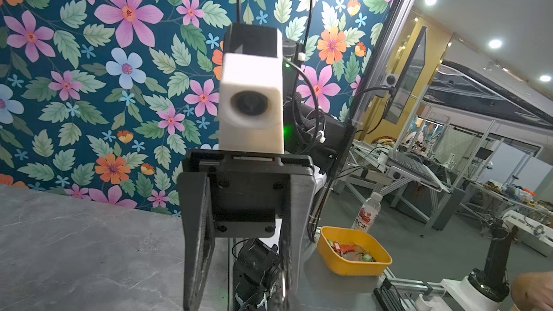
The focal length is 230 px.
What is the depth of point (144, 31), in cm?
56.9
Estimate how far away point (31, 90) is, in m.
0.568
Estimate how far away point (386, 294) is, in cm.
69.2
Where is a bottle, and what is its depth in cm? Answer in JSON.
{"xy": [365, 219], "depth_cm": 92.3}
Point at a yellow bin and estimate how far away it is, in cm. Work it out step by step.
Pixel: (342, 235)
Edges: (317, 248), (391, 257)
Size in the image = √((391 − 317)² + (257 − 248)²) = 75 px
True size ≈ 25.9 cm
Depth = focal length × true size / size in the image = 230 × 25.9 / 75 = 79.4 cm
